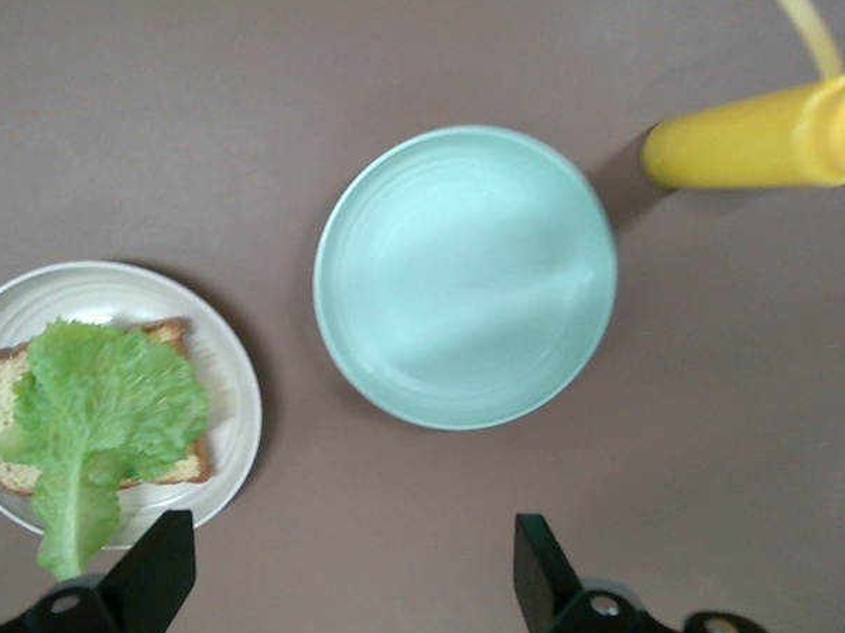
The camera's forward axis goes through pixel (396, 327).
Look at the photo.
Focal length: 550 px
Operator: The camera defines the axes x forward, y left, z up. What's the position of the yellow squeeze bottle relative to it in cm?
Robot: (25.4, -17.9, 8.9)
